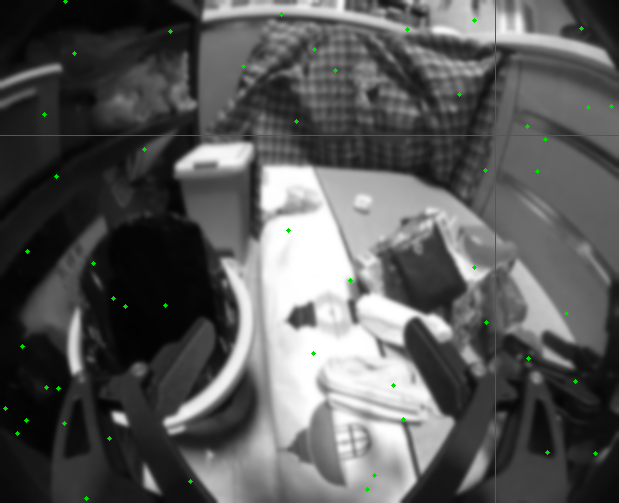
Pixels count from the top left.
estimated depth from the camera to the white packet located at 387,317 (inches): 9
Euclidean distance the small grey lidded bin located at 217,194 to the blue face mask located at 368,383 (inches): 22
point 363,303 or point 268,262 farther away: point 268,262
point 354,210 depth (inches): 17
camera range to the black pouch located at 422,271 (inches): 8
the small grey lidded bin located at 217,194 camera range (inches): 22
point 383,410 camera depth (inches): 6
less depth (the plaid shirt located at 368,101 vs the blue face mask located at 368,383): blue face mask
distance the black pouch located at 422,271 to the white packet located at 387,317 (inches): 2
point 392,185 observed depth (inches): 23
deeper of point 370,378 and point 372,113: point 372,113
